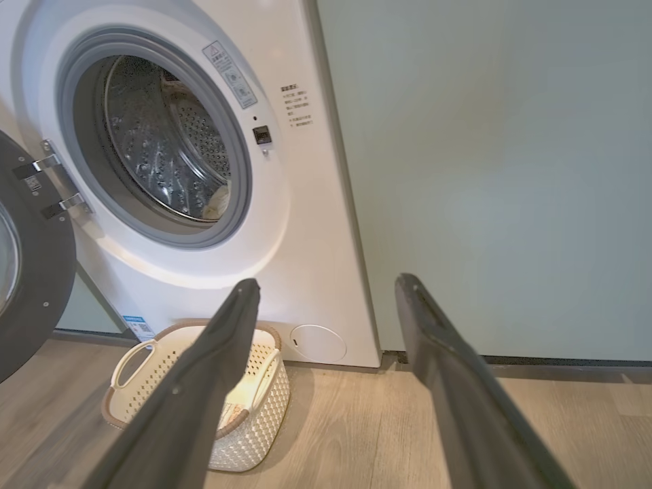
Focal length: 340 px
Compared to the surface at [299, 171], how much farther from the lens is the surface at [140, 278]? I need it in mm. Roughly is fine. roughly 222 mm
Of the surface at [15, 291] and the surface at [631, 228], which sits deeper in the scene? the surface at [15, 291]
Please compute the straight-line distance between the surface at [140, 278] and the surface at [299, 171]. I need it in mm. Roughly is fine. roughly 429 mm
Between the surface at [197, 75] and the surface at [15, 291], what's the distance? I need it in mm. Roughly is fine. roughly 438 mm
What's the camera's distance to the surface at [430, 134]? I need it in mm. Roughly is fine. roughly 358 mm
